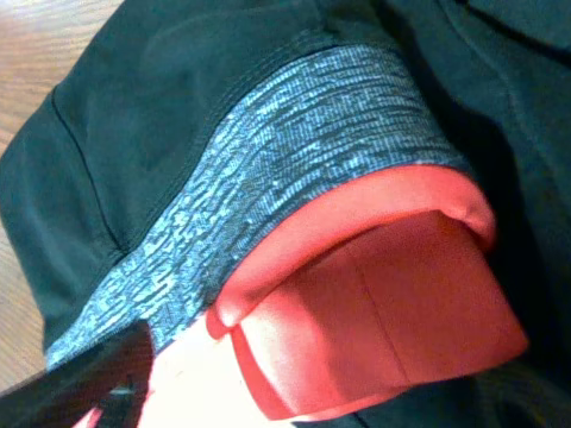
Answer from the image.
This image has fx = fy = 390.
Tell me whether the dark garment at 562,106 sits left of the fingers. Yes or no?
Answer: no
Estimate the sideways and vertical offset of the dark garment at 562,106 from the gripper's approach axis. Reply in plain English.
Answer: Go 64 mm right and 55 mm up.
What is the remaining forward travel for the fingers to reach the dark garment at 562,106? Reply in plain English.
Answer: Around 30 mm forward.
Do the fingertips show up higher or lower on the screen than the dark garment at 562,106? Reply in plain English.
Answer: The fingertips are lower in the 2D image.
